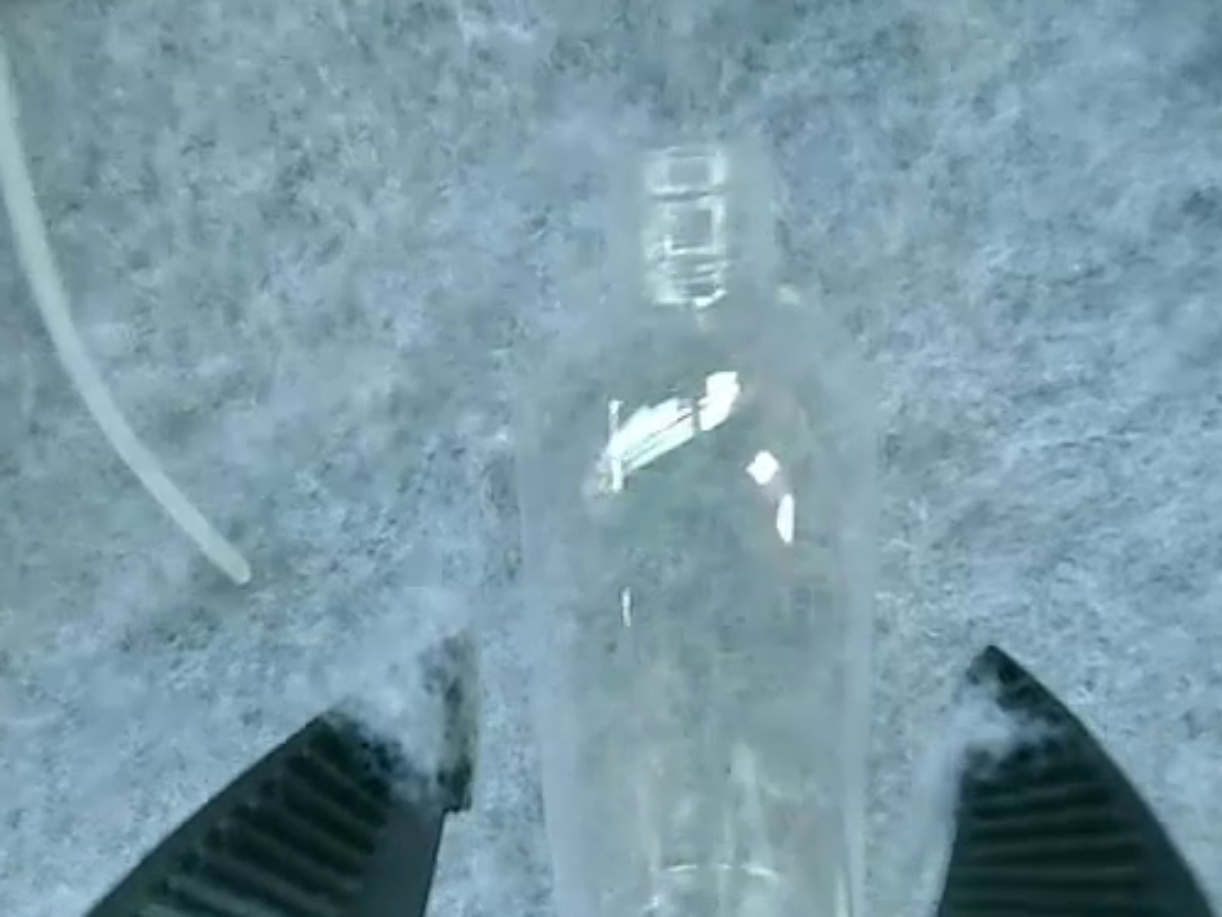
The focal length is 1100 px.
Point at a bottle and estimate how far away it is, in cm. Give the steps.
Location: (697, 446)
Edge pixels: (529, 613), (871, 613)
Apparent size = 871 − 529 = 342 px
Physical size ≈ 4.7 cm
Distance from the camera = focal length × physical size ÷ apparent size = 1100 × 4.7 ÷ 342 = 15.1 cm
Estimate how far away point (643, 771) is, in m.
0.158
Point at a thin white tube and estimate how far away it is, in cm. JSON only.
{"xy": [1, 116], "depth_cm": 14.5}
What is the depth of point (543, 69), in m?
0.135
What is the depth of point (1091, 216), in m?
0.134
